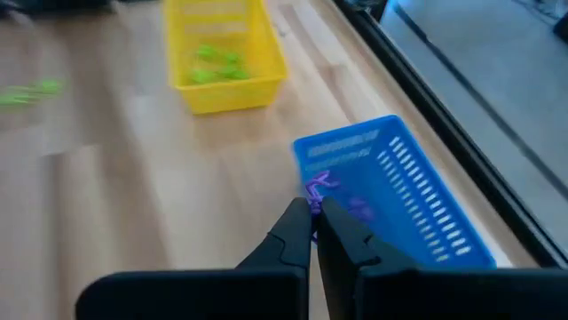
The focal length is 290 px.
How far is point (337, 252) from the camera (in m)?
0.073
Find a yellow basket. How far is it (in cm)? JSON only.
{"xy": [225, 25], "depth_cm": 37.2}
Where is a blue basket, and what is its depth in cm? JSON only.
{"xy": [391, 190], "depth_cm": 29.6}
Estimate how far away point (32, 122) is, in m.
0.288
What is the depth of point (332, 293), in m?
0.081
